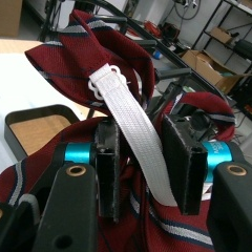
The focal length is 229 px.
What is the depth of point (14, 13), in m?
1.706
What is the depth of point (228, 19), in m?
2.869
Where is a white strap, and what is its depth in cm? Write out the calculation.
Position in the image: (131, 115)
Edge pixels: (128, 142), (153, 127)
Size in pixels = √((153 - 128)² + (142 - 127)²) = 29 px
Real size ≈ 1.2 cm
Depth = focal length × real size / size in pixels = 229 × 1.2 / 29 = 9.5 cm
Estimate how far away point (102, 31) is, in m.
0.107
